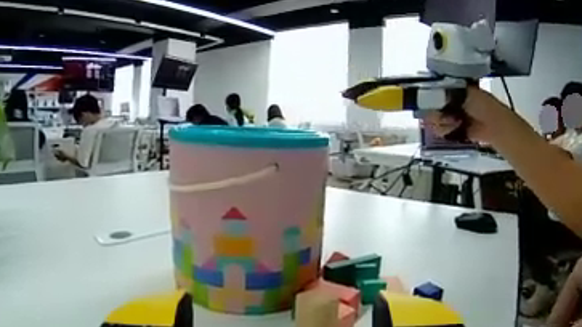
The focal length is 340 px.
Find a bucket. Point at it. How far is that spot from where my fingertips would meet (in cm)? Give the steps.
Where the fingertips would meet: at (267, 279), depth ≈ 12.4 cm
Bucket: at (246, 185), depth ≈ 33.2 cm
Forward = object depth - fingertip depth = 33.2 - 12.4 = 20.8 cm
Right of the fingertips ≈ -2.5 cm
Down from the fingertips ≈ -1.5 cm
Total distance = √(forward² + right² + down²) = √(20.8² + (-2.5)² + (-1.5)²) = 21.0 cm
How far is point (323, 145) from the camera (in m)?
0.37
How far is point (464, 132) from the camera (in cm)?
38.1
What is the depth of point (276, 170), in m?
0.34
